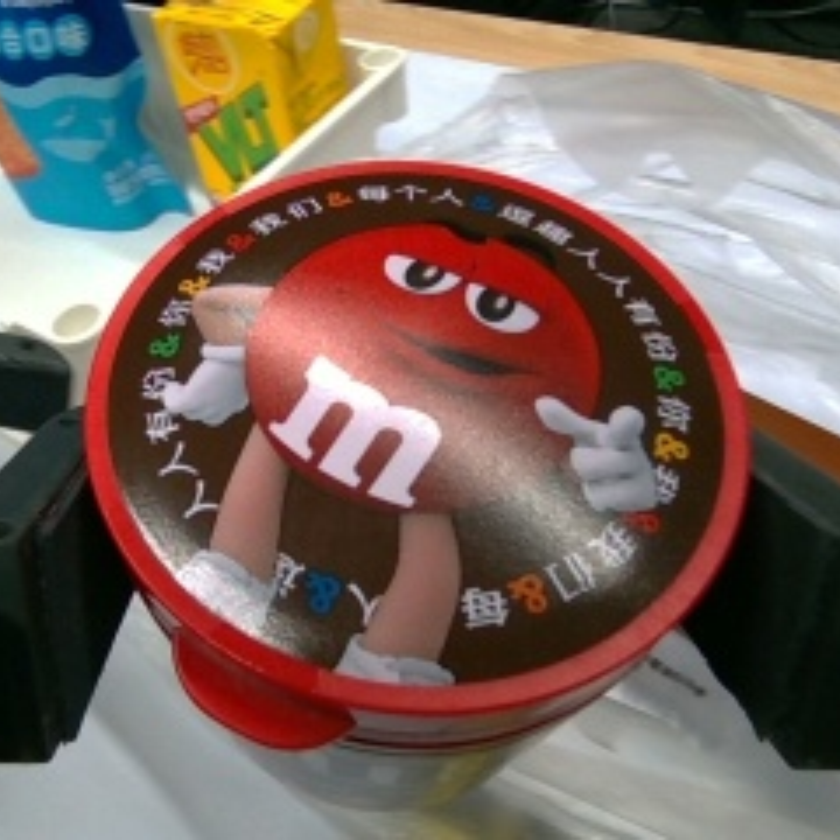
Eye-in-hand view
Operator: Would a gripper entering from the left border of the photo reach the yellow lemon-tea drink carton seen at (257, 57) sooner than one entering from the right border?
Robot: Yes
Operator: Relative to the yellow lemon-tea drink carton seen at (257, 57), is the camera's pointing error a leftward one?
Robot: No
